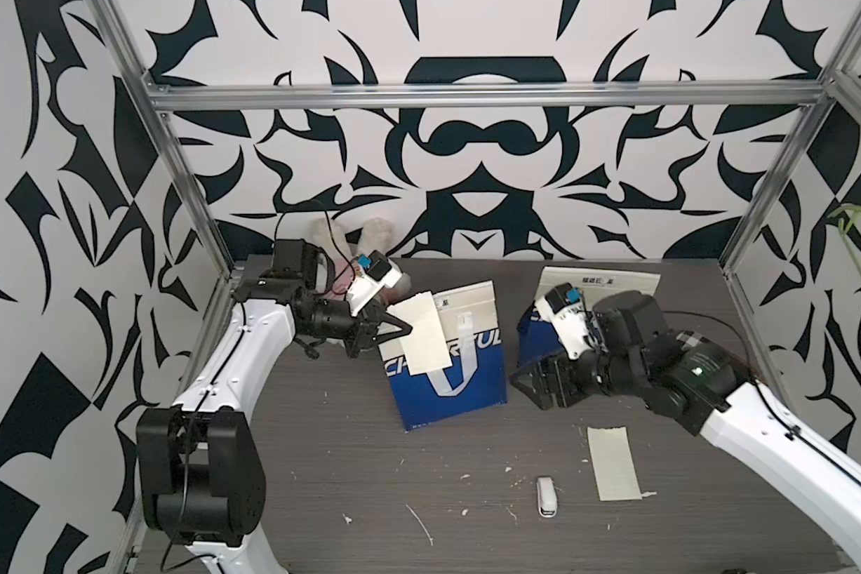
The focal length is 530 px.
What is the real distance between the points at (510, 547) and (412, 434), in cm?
25.4
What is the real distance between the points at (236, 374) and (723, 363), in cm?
48.4
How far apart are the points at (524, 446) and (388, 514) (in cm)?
25.9
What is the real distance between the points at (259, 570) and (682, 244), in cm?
108.7
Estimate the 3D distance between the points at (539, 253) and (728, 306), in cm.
43.1
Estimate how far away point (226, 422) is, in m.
0.470
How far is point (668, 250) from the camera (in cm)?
125.7
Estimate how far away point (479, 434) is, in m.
0.956
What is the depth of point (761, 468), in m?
0.487
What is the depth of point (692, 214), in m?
1.191
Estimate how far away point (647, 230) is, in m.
1.209
